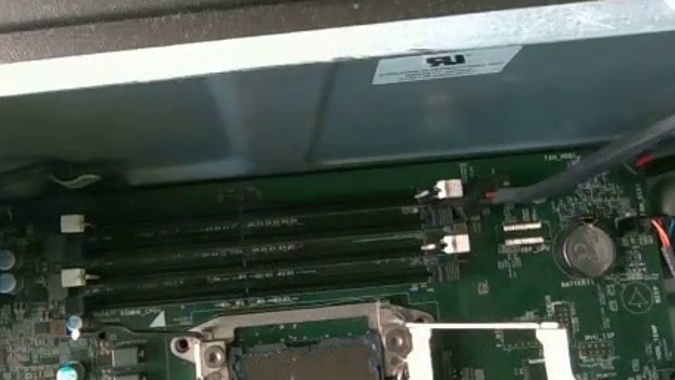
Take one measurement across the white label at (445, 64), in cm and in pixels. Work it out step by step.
Real size: about 3.0 cm
Endpoints: (374, 72), (513, 58)
Size in pixels = sqrt((513 - 374)^2 + (72 - 58)^2) = 140 px
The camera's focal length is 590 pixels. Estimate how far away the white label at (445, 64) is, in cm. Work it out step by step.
Depth = focal length * real size / size in pixels = 590 * 3.0 / 140 = 12.6 cm
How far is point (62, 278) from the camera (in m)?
0.215
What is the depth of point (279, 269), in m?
0.230
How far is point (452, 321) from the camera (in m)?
0.227
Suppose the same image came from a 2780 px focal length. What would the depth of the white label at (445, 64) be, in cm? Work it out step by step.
Depth = focal length * real size / size in pixels = 2780 * 3.0 / 140 = 59.6 cm
